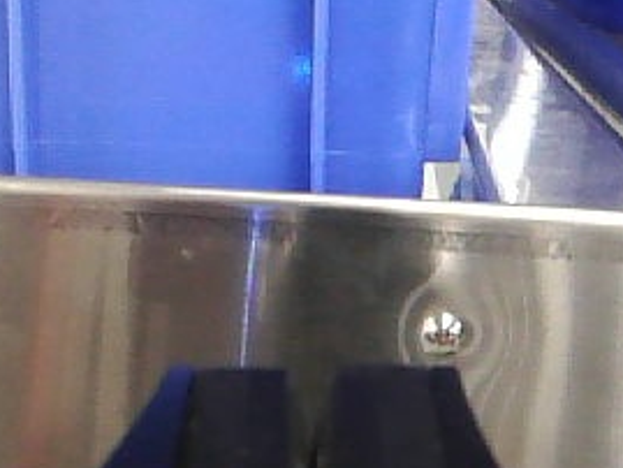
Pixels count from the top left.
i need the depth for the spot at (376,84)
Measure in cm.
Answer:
Approx. 25.1 cm
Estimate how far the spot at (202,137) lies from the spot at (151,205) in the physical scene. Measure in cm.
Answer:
Approx. 1.8 cm
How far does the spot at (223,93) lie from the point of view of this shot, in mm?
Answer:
Approx. 241 mm
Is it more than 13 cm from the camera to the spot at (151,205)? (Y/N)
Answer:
Y
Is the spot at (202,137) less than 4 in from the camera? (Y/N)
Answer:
N
